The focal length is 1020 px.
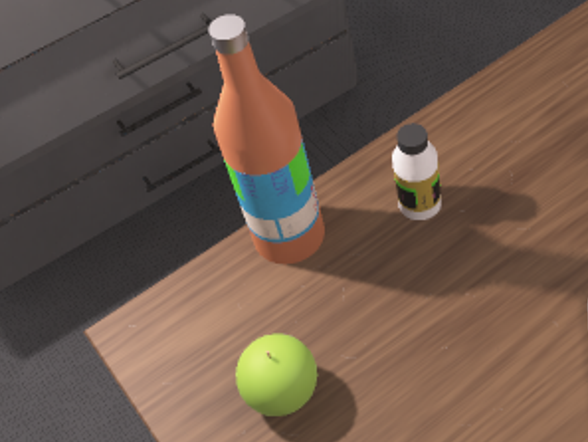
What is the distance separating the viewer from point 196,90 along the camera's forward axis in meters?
1.84

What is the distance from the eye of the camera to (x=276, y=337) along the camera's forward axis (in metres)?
0.94

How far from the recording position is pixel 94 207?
194.4cm

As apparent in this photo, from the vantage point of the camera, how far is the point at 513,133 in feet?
3.64
